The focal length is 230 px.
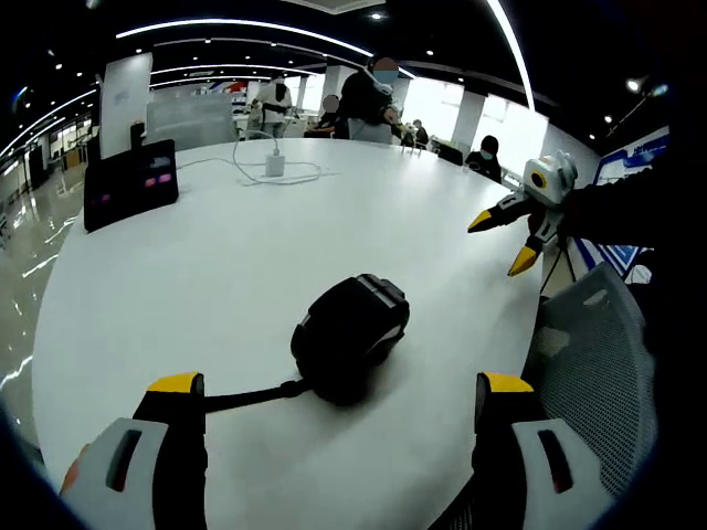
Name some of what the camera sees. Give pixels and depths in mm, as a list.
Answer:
- tape measure (351, 329): 126 mm

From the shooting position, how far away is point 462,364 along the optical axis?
21.8 centimetres

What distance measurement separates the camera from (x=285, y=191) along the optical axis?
1.557 feet

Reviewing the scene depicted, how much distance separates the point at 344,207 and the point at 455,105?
5625 mm

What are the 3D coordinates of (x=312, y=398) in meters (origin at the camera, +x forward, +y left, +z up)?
(0.164, 0.028, -0.102)

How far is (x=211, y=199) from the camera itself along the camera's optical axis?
40.0cm

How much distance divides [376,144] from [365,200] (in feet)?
3.763

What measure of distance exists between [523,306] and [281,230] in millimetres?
422

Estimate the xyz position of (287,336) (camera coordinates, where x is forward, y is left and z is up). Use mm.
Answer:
(212, 57, -64)

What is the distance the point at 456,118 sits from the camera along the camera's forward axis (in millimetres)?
4117

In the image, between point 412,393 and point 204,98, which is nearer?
point 412,393

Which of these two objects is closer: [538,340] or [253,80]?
[538,340]

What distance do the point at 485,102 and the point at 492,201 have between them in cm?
484.7

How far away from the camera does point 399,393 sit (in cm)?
18.6

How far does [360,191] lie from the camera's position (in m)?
0.552

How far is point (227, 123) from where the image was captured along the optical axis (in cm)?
88.9

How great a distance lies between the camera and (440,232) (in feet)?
1.514

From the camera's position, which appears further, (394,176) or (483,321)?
(394,176)
